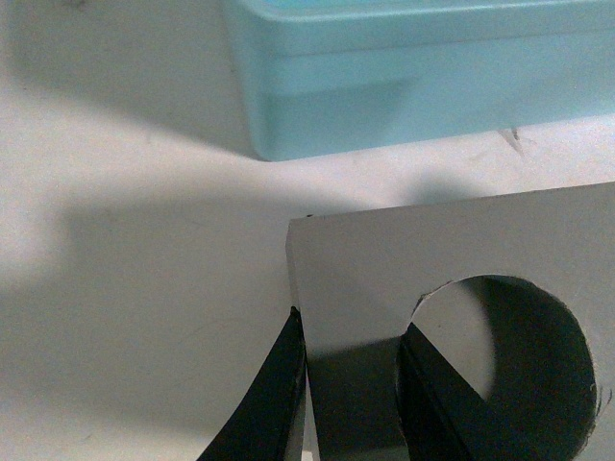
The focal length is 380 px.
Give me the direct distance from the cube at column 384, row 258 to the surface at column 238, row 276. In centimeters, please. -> 9.9 cm
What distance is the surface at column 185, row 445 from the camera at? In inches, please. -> 6.1 in
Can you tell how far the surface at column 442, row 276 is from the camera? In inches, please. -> 3.6 in
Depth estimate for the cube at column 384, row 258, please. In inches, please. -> 3.6 in
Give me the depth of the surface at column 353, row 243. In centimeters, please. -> 9.2 cm
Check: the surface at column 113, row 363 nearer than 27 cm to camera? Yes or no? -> Yes
